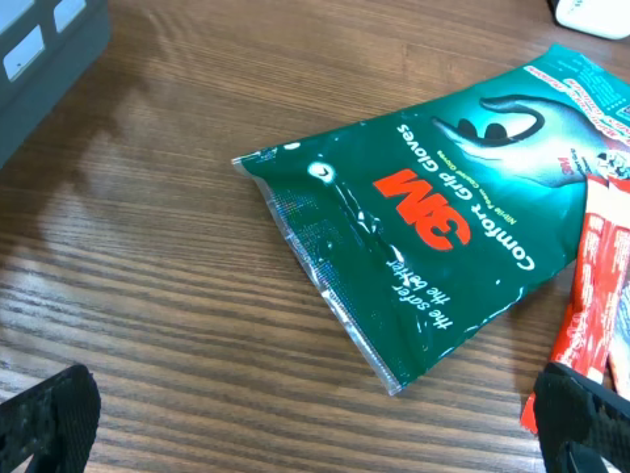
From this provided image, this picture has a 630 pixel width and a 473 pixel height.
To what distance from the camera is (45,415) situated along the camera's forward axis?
76 millimetres

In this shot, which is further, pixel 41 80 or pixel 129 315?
pixel 41 80

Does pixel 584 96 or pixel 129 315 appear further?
pixel 584 96

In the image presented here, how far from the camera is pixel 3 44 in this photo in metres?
0.172

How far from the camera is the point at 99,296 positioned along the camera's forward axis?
0.183 metres

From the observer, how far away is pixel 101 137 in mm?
223

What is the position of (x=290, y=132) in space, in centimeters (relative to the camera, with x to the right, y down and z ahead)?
(-1.5, -6.2, 25.5)

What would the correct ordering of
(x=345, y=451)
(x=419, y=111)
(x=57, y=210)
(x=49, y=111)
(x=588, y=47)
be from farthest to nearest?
(x=588, y=47)
(x=419, y=111)
(x=49, y=111)
(x=57, y=210)
(x=345, y=451)

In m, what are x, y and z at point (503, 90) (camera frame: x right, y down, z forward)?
(0.131, -0.102, 0.293)

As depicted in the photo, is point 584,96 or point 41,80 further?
point 584,96

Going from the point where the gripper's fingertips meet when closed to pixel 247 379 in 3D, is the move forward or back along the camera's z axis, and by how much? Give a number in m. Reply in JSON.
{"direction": "forward", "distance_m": 0.084}

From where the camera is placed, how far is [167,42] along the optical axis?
0.884ft

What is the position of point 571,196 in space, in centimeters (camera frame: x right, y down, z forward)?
(14.6, -2.3, 24.0)

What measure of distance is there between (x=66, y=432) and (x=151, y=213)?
138 millimetres

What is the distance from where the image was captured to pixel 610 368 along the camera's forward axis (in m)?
0.211

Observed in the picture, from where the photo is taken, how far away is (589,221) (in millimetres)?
226

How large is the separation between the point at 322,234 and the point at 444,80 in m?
0.182

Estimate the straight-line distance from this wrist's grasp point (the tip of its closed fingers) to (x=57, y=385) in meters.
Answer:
0.051

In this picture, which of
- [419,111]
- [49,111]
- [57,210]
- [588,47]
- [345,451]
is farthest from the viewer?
[588,47]

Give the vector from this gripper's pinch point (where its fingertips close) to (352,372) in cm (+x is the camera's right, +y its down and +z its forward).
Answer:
(1.7, 2.7, 9.6)

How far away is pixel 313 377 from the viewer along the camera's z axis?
7.31 inches

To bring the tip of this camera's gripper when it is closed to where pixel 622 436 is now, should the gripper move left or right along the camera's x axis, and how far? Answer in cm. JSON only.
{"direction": "right", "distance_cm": 4.9}

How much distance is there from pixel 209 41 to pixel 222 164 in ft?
0.338

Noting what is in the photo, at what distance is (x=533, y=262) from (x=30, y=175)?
0.253m

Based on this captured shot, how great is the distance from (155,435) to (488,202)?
197mm

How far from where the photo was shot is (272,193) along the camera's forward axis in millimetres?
216

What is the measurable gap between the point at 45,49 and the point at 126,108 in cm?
4.7
